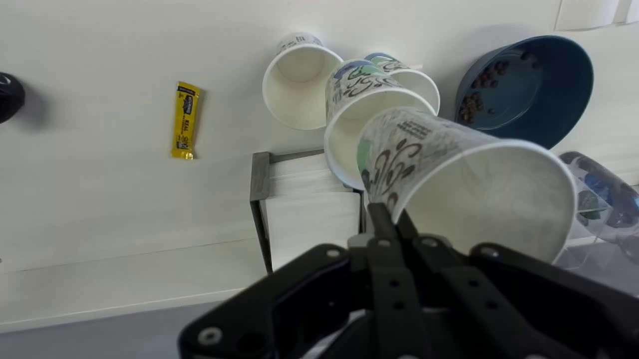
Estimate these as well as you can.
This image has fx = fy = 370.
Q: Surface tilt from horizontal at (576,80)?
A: roughly 68 degrees
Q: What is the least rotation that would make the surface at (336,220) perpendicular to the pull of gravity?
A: roughly 5 degrees
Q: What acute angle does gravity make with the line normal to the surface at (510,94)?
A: roughly 0 degrees
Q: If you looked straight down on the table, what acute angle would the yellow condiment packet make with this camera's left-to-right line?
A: roughly 74 degrees
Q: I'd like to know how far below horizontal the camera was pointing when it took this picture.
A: roughly 54 degrees
